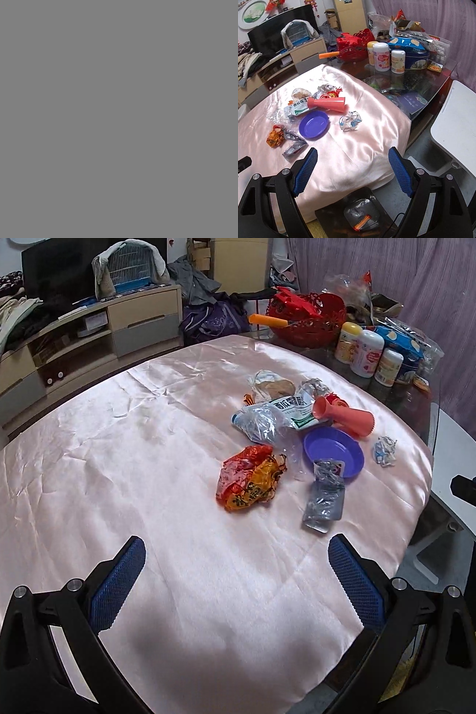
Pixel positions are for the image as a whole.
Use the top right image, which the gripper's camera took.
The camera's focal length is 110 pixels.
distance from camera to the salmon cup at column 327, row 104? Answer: 25 cm
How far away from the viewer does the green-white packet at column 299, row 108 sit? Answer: 26 cm
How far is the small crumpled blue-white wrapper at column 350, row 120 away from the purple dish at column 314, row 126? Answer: 9 cm
